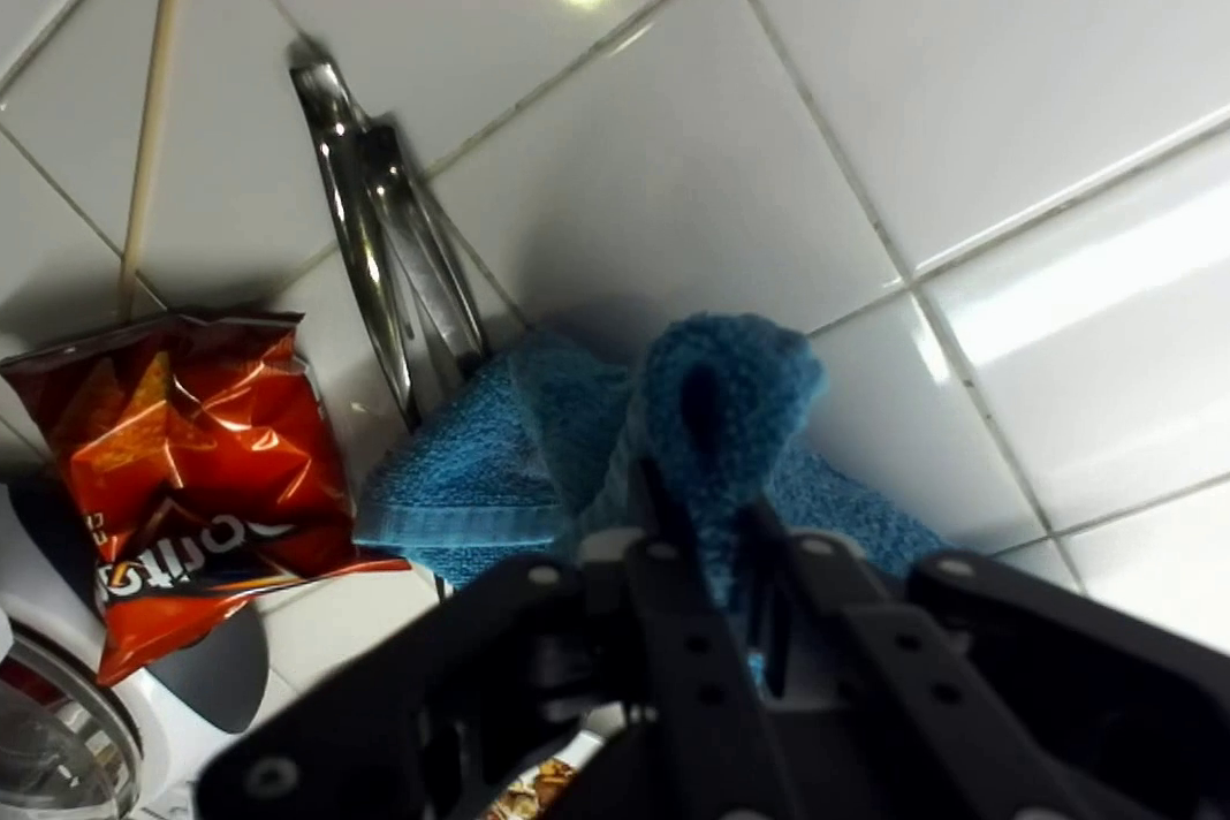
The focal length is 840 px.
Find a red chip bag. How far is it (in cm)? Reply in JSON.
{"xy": [174, 409], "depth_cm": 29.4}
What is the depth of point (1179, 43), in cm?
21.4
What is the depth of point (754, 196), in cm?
25.4
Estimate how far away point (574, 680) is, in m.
0.122
